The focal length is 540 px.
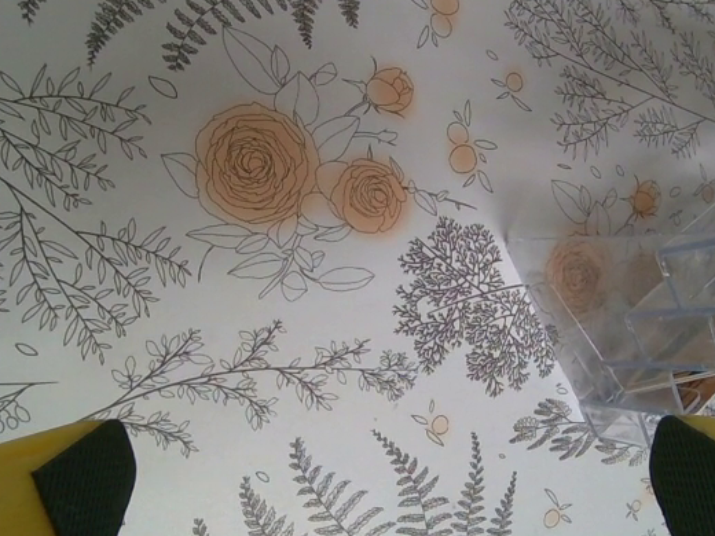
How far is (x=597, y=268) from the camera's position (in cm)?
23.5

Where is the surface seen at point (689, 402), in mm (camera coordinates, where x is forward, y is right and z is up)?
(181, 115, -46)

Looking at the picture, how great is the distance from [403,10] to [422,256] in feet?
0.301

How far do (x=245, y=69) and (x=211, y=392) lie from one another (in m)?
0.104

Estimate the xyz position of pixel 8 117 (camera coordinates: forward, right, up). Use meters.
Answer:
(0.148, -0.095, 0.041)

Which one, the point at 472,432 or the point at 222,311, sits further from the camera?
the point at 472,432

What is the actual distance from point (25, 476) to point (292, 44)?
5.83 inches

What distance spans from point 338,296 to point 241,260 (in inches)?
1.41

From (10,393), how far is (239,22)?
12.8 cm

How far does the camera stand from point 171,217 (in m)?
0.165

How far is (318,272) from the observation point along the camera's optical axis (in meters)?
0.184

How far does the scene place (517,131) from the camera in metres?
0.216

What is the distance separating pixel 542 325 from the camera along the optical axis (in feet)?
0.733

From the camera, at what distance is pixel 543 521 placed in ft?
0.740

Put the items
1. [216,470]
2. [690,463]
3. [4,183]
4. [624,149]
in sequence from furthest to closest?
[624,149]
[216,470]
[4,183]
[690,463]

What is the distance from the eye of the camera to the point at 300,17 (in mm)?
179

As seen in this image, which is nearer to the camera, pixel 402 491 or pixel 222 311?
pixel 222 311

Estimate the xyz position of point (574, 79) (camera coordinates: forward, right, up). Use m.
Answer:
(0.228, 0.095, 0.083)

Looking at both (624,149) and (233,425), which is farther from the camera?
(624,149)

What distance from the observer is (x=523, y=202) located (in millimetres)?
218

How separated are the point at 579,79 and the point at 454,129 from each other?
0.072 meters

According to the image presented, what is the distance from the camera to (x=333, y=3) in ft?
0.601

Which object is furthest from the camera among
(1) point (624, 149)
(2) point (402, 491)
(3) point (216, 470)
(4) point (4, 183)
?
(1) point (624, 149)
